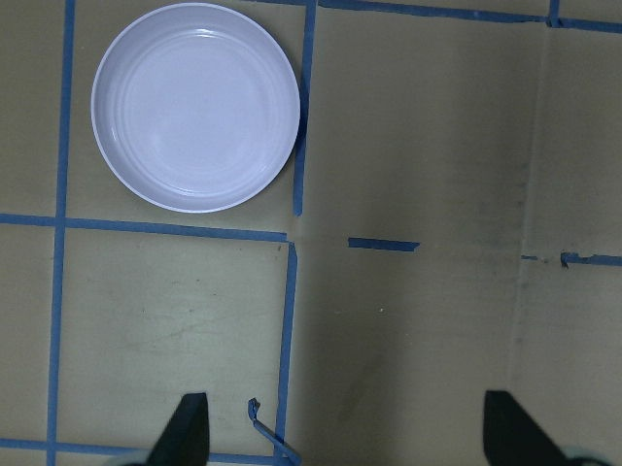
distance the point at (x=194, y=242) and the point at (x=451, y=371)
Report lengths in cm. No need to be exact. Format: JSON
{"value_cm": 30}
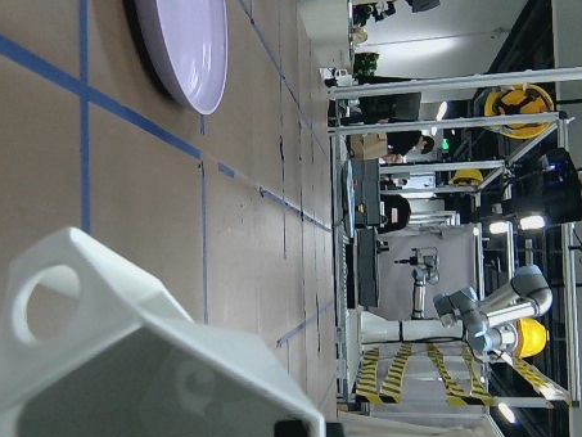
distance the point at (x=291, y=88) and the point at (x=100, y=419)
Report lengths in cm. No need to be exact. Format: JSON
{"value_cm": 105}
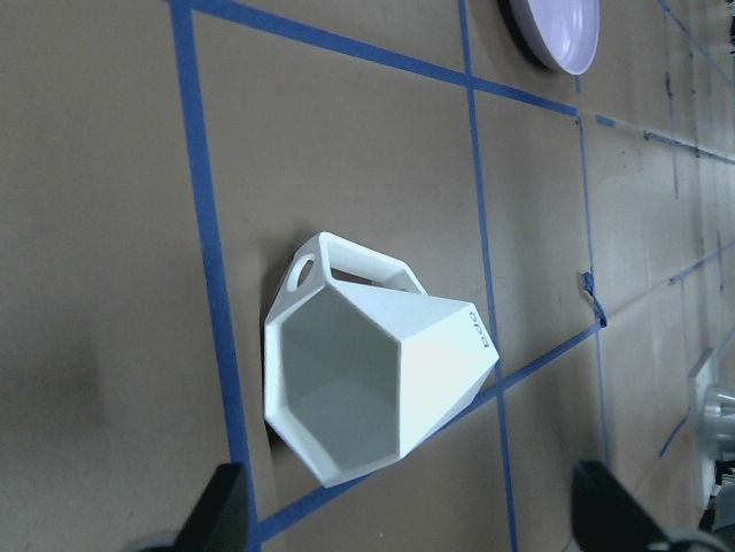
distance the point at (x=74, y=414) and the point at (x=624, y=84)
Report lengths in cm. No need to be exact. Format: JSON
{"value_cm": 76}
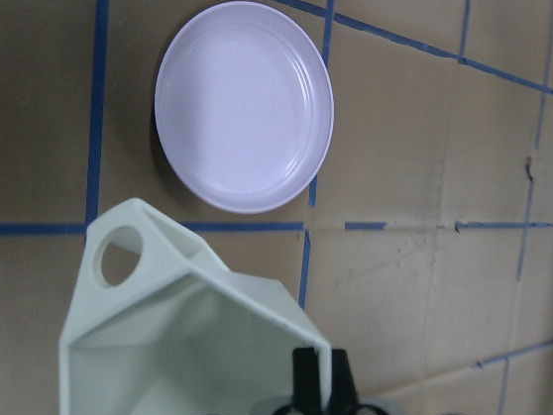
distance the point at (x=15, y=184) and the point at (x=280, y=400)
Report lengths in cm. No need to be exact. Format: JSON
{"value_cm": 32}
